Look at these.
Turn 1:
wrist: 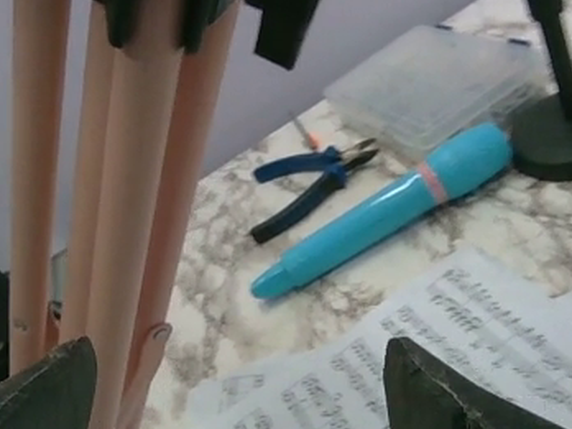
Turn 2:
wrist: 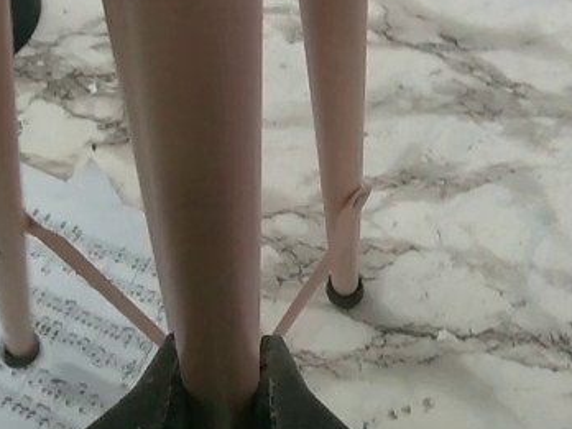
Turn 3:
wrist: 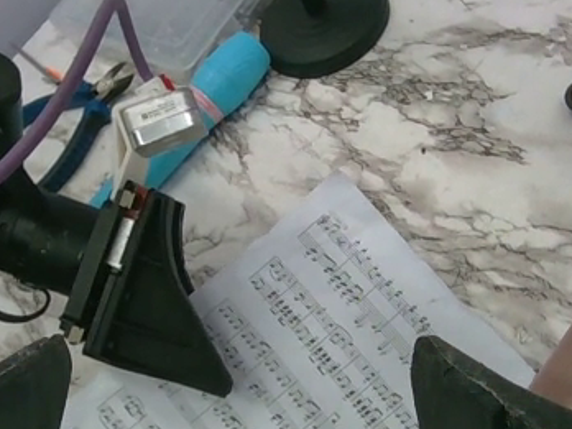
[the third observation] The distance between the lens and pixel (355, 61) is 519 millimetres.
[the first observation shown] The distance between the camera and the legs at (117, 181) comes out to 193 millimetres.
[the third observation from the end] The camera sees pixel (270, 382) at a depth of 463 millimetres.
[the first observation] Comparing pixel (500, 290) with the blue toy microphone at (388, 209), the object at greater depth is the blue toy microphone at (388, 209).
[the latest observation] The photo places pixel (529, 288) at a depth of 377 millimetres.
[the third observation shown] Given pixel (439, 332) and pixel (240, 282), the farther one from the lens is pixel (240, 282).
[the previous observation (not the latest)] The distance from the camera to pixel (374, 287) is 355 millimetres.
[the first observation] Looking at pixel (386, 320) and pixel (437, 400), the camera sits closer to pixel (437, 400).
